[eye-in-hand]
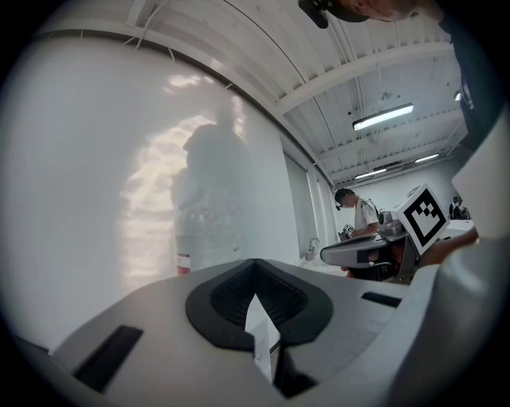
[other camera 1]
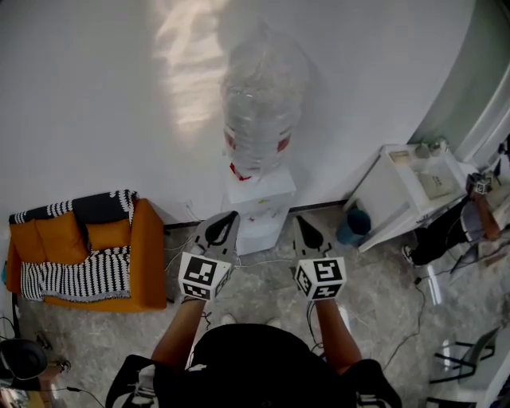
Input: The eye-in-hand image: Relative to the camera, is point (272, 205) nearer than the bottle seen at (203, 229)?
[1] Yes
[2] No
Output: 2
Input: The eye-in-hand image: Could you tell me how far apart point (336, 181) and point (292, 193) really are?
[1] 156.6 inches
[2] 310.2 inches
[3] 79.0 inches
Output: 1
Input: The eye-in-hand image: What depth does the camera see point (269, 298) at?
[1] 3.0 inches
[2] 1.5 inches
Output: 1
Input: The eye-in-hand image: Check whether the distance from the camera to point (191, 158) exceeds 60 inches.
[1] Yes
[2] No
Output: 2
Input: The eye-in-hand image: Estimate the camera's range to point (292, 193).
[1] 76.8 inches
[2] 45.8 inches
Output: 1
